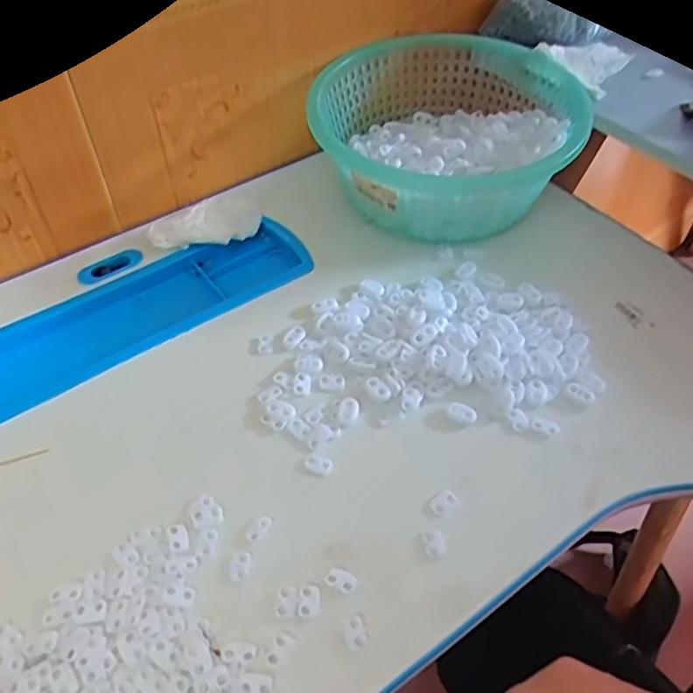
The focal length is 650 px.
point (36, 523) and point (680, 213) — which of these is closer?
point (36, 523)

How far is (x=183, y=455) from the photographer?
43.6 centimetres

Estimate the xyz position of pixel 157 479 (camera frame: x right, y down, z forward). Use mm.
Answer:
(-124, 87, 426)

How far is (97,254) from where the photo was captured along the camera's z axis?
0.570 metres

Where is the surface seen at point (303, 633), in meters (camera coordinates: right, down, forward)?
(-0.024, 0.160, 0.361)

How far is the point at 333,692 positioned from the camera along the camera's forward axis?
342mm

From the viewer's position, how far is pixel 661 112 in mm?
632

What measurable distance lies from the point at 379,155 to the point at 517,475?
30.5cm

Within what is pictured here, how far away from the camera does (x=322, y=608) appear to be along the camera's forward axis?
369 millimetres

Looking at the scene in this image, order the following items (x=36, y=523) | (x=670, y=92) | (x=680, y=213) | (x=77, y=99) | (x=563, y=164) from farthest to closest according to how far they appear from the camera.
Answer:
(x=680, y=213)
(x=670, y=92)
(x=563, y=164)
(x=77, y=99)
(x=36, y=523)

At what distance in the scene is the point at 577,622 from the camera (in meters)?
0.529

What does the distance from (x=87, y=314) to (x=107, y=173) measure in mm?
120

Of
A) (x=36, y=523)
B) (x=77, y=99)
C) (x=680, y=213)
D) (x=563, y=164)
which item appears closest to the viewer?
(x=36, y=523)

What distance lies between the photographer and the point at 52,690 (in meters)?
0.342

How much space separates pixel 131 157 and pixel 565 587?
1.680 feet

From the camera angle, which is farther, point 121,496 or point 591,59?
point 591,59

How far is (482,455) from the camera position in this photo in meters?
0.441

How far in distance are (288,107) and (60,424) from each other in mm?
352

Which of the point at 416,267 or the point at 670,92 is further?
the point at 670,92

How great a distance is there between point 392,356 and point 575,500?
159mm

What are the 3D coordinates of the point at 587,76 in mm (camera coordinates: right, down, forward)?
(234, -262, 630)

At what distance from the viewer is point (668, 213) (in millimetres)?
1542

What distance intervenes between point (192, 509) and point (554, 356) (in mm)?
279
